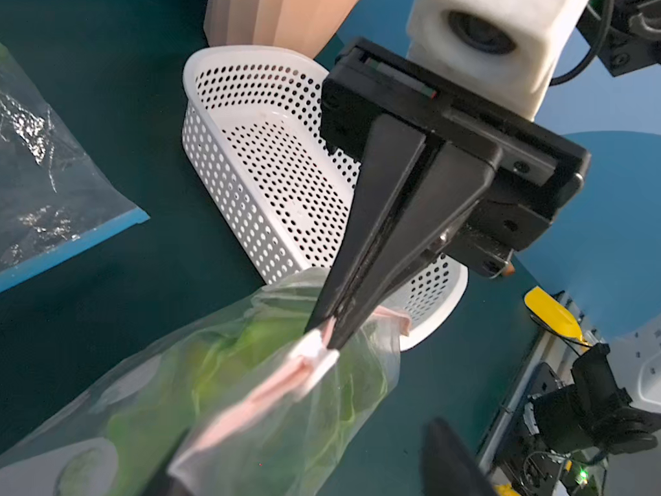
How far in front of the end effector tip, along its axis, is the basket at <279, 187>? 0.391 meters
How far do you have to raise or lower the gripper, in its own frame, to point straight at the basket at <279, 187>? 0.145 meters down
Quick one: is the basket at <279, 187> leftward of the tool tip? yes
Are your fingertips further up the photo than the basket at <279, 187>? no
